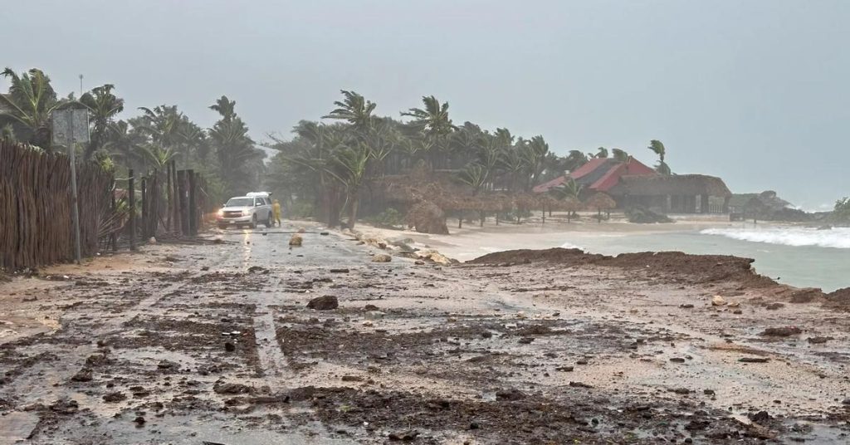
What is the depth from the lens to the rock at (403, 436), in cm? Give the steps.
Edge pixels: (387, 438), (419, 433)
Real size parallel to the image plane ≈ 18.7 cm
Size in pixels = √((419 - 387)² + (438 - 433)²) = 32 px
Focal length ≈ 880 px
Distance = focal length × real size / size in pixels = 880 × 18.7 / 32 = 514.2 cm
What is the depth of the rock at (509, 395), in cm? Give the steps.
Edge pixels: (496, 397), (526, 395)
Real size parallel to the image plane ≈ 21.3 cm
Size in pixels = √((526 - 496)² + (397 - 395)²) = 30 px
Distance = focal length × real size / size in pixels = 880 × 21.3 / 30 = 624.8 cm
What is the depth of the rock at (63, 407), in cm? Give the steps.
Edge pixels: (48, 407), (78, 407)
Real size parallel to the image plane ≈ 19.7 cm
Size in pixels = 78 - 48 = 30 px
Distance = focal length × real size / size in pixels = 880 × 19.7 / 30 = 577.9 cm
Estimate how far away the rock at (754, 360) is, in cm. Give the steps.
Edge pixels: (738, 360), (769, 360)
Real size parallel to the image plane ≈ 27.2 cm
Size in pixels = 769 - 738 = 31 px
Distance = focal length × real size / size in pixels = 880 × 27.2 / 31 = 772.1 cm
